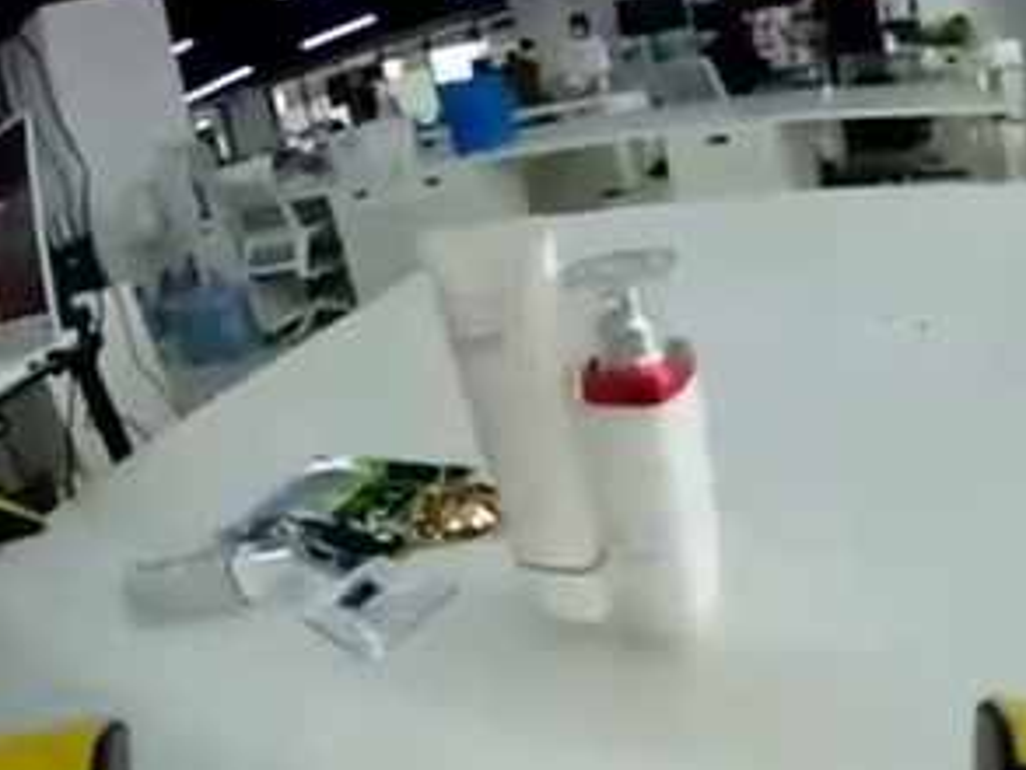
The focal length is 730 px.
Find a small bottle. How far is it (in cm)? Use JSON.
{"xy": [646, 449], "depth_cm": 26.4}
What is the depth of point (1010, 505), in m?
0.322
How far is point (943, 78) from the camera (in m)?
3.091
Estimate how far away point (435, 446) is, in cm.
53.8
